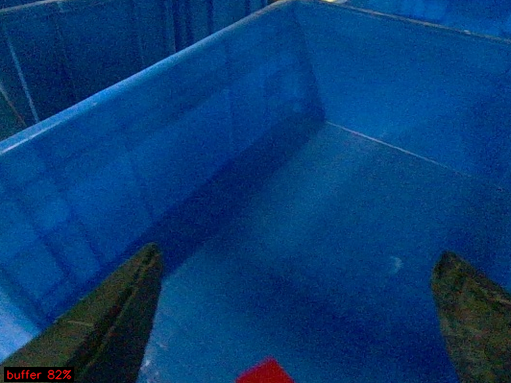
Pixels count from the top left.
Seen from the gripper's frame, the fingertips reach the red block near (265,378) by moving 0.7 cm to the left, 21.4 cm down and 9.8 cm forward.
